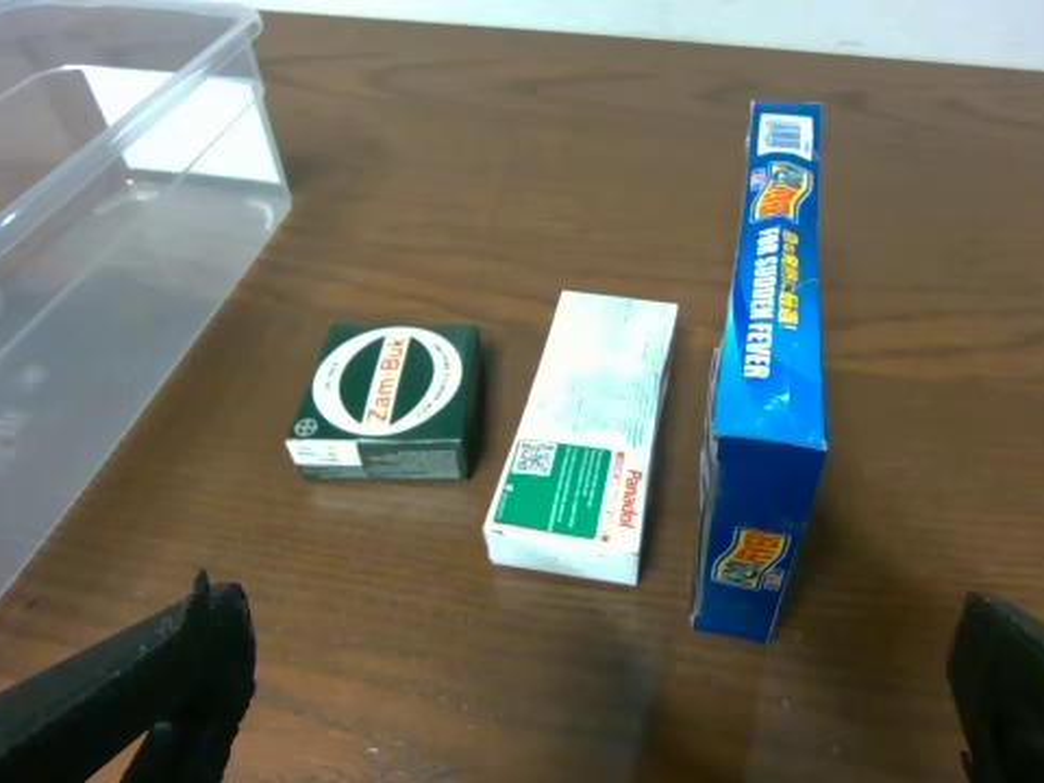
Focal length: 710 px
- Does the white box seen at 566,518 fit in 8 centimeters of space side to side? Return a boolean.
= True
- What does the blue box seen at 764,427 measure lengthwise in centimetres? Leave out the unit.
= 18.6
- Check whether the width of the blue box seen at 764,427 is under 5 centimeters. Return a boolean.
= True
- width of the dark green box seen at 386,414 in centimetres? Leave out the unit.
= 6.3
- Which is farther from the spot the photo was taken from, the blue box seen at 764,427 or the white box seen at 566,518?
= white box
